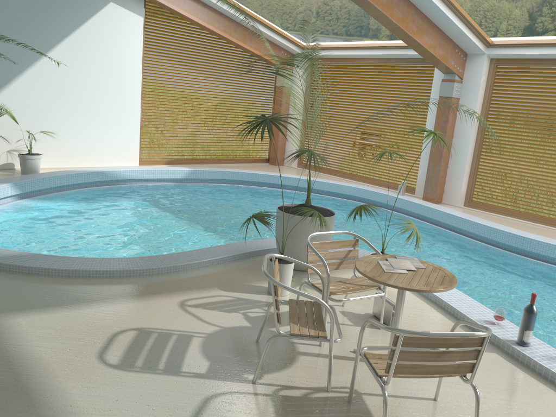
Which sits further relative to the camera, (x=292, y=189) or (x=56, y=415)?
(x=292, y=189)

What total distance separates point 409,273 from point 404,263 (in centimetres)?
18

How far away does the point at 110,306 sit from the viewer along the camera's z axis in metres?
4.00

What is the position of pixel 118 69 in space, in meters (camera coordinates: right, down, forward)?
(-3.43, -2.99, 10.32)

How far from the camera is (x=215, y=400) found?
2907 mm

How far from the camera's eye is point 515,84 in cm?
947

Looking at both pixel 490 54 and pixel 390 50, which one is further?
pixel 390 50

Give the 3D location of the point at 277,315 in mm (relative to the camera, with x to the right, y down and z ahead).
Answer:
(-2, 676, 3049)

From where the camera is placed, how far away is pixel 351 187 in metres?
10.9

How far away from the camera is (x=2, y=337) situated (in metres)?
3.37

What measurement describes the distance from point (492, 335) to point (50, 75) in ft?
29.8

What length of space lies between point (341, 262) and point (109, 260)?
233 centimetres

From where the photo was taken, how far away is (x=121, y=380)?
9.89 feet

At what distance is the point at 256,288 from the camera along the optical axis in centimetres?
469

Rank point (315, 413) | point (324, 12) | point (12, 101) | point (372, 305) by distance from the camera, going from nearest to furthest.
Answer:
point (315, 413) < point (372, 305) < point (12, 101) < point (324, 12)

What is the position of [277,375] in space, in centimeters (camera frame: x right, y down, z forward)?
(0, 112, 324)

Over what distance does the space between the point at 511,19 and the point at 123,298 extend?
1589 cm

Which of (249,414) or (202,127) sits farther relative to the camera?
(202,127)

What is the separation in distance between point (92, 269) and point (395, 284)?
2898mm

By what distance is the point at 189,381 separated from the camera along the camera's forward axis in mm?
3072

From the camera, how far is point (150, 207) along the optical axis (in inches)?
335

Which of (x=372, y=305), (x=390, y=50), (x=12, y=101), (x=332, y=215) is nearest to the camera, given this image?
(x=372, y=305)

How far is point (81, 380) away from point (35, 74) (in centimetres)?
807
